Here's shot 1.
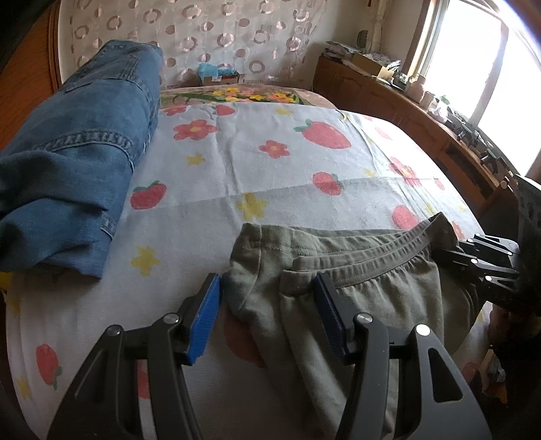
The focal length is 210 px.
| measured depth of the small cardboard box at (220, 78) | 134 centimetres |
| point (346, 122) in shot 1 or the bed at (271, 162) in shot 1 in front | the bed at (271, 162) in shot 1 |
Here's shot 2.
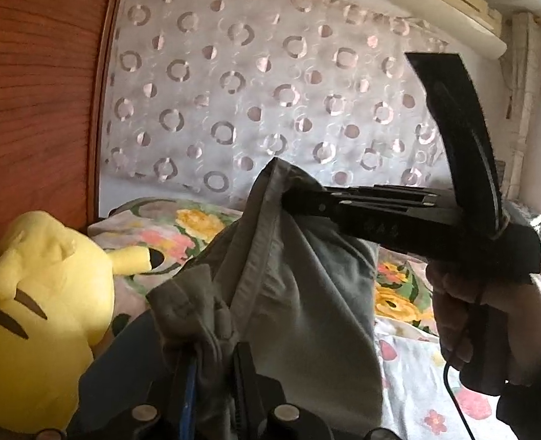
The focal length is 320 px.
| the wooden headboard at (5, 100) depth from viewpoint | 42 centimetres |
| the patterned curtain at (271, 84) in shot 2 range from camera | 175 centimetres |
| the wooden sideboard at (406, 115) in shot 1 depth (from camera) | 103 centimetres |
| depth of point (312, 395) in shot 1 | 8 centimetres |
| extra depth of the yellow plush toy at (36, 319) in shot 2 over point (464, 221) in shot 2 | 17 centimetres |
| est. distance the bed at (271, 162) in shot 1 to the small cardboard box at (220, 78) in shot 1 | 164 centimetres |
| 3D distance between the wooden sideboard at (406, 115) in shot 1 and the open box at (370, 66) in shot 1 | 57 centimetres |
